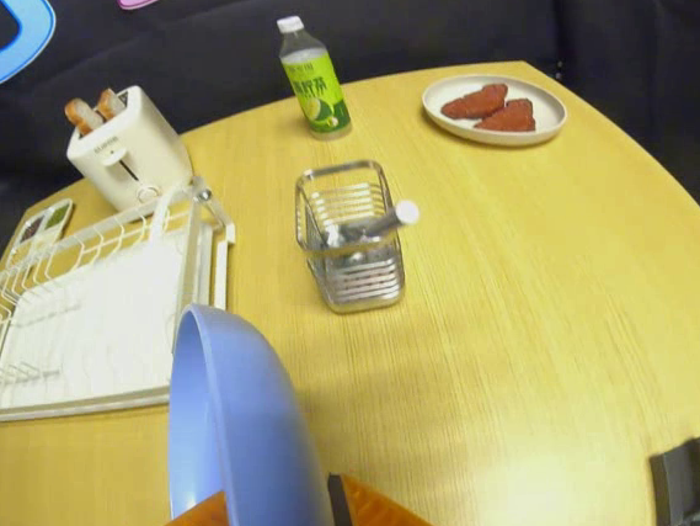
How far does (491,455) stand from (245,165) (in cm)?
50.7

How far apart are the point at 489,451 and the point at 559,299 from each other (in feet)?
0.51

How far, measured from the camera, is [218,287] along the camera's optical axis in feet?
1.28

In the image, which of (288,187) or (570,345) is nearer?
(570,345)

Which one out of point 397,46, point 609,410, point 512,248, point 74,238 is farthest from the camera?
point 397,46

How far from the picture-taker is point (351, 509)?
10.4cm

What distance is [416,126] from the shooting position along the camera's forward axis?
0.53 meters

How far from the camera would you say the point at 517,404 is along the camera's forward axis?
0.26 metres

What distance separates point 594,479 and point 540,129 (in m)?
0.46

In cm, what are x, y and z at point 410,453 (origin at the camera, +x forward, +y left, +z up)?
(25.2, -4.6, -15.1)

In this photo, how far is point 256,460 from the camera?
0.285ft

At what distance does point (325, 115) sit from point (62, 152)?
1.962ft

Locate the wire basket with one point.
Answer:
(350, 237)

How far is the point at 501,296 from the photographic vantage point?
1.062ft

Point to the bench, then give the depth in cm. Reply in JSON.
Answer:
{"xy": [561, 354], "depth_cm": 27.6}

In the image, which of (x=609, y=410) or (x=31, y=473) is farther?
(x=31, y=473)

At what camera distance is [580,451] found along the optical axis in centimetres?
22.1

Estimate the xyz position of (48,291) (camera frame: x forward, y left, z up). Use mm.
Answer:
(468, 435, -30)

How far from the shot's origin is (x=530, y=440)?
23.7 centimetres

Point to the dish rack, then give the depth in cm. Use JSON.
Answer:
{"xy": [81, 317], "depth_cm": 41.7}
